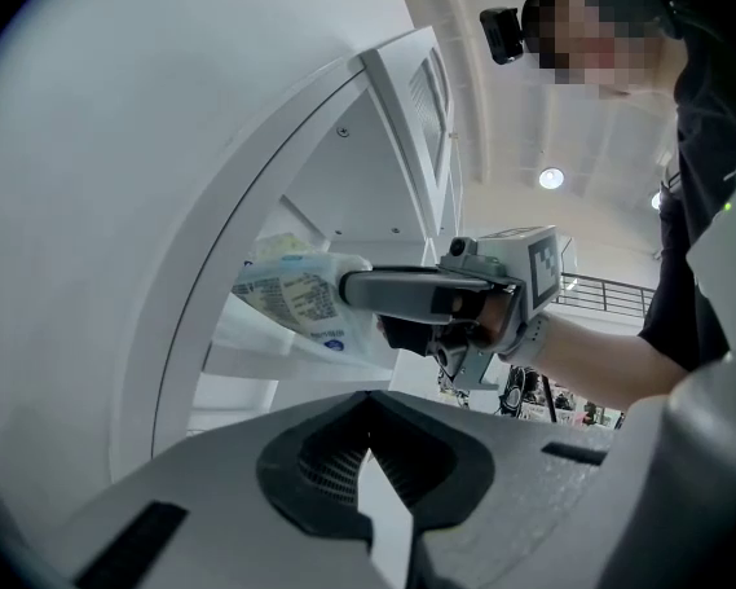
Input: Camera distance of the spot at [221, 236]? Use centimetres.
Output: 6.8 cm
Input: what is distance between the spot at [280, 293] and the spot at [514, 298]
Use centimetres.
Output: 17.5 cm
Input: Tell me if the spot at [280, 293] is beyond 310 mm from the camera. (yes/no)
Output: No
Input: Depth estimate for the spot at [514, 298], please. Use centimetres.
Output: 12.6 cm
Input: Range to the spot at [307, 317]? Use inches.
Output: 5.6 in
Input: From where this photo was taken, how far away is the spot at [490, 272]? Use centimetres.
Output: 14.2 cm
